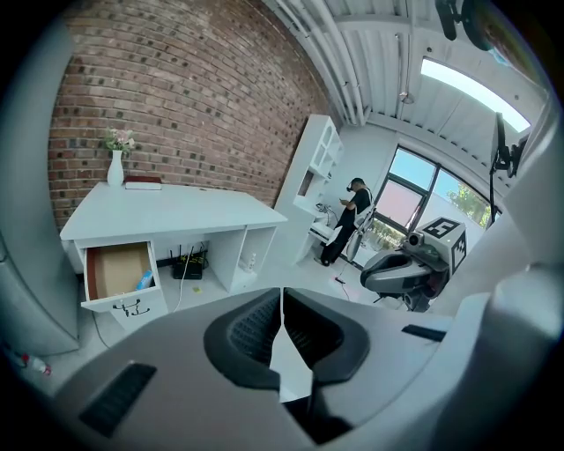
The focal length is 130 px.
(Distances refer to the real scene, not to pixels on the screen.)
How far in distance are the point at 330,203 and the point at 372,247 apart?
1.543 metres

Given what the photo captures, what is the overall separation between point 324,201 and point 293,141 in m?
1.743

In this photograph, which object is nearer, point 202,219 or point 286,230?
point 202,219

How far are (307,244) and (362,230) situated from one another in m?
0.922

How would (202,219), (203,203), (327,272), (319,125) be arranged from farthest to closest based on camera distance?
(327,272), (319,125), (203,203), (202,219)

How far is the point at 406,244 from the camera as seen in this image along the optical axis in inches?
7.20

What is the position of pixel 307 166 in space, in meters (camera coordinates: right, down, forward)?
(0.352, -0.779, 1.733)

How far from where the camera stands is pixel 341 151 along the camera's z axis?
2.546 m

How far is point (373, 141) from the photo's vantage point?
2432 millimetres

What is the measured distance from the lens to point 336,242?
221.3 centimetres

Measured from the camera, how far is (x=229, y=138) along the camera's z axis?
1.067 m

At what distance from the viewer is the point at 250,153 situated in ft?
4.388

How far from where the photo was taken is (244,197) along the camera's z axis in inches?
50.93

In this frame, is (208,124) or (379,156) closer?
(208,124)

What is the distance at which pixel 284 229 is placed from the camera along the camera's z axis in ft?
6.425

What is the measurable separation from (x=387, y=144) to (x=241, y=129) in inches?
122.21

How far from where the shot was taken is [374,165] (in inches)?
98.79

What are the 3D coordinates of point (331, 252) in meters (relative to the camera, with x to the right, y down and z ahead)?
(0.881, 0.508, 2.276)

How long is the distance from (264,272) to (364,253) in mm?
2393

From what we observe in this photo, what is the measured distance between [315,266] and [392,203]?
243.1 cm

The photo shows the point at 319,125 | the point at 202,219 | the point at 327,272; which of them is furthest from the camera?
the point at 327,272

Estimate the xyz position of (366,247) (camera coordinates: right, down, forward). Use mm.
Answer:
(1975, 549, 2838)

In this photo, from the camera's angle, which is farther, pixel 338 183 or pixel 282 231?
pixel 338 183
